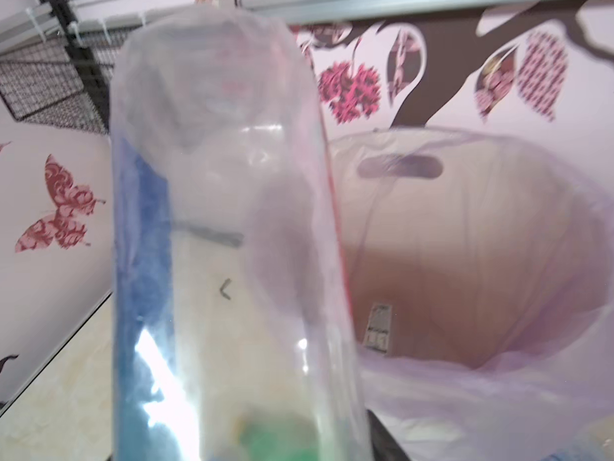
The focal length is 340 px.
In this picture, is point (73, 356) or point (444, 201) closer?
point (444, 201)

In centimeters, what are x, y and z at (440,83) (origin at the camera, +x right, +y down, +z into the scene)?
(14.7, -15.6, 41.4)

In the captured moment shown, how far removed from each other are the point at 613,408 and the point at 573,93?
0.316 meters

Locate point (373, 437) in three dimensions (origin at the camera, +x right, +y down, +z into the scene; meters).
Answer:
(0.015, 0.046, 0.082)

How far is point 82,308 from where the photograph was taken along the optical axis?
66.0 cm

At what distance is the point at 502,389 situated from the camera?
0.589 feet

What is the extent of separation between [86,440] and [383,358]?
1.685 ft

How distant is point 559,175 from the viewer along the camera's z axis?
0.988ft

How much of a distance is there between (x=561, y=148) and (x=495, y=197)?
118 millimetres

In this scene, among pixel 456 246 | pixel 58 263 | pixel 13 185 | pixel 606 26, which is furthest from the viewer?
pixel 58 263

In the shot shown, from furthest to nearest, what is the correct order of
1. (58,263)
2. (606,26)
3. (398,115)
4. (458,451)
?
(58,263), (398,115), (606,26), (458,451)

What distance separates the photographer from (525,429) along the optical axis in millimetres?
190

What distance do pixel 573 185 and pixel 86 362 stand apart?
2.287 ft

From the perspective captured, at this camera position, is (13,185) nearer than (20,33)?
No

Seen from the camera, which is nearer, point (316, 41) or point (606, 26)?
point (606, 26)

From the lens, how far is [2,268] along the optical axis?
51.0 cm

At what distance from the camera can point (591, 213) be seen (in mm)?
271

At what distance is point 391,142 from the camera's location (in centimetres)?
38.7

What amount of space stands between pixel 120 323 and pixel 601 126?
47.9cm

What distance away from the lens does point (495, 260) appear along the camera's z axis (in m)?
0.390

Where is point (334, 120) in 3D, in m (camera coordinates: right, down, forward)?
(0.034, -0.146, 0.494)

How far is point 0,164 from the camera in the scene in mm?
484

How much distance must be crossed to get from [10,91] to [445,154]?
0.612 m
